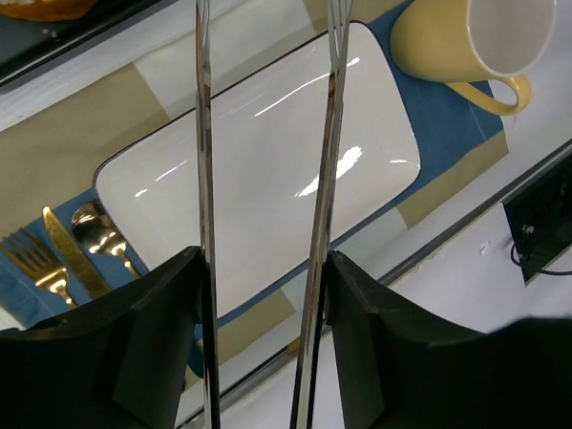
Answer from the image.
Moving the white plate at (268, 117) horizontally to reach the black tray at (13, 50): right or left? -> Left.
Horizontal direction for moving the bread at (45, 2) to the white plate at (268, 117)? (left/right) -> Right.
In the photo, compared with the black tray at (13, 50), is the white plate at (268, 117) down or up? -> Down.
